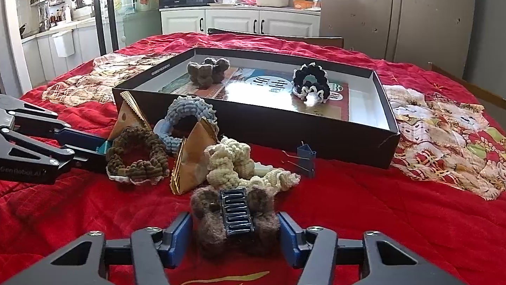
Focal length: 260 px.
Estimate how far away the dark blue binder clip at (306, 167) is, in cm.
22.1
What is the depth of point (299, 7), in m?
1.68
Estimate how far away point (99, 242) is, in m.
0.08
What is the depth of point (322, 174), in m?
0.22
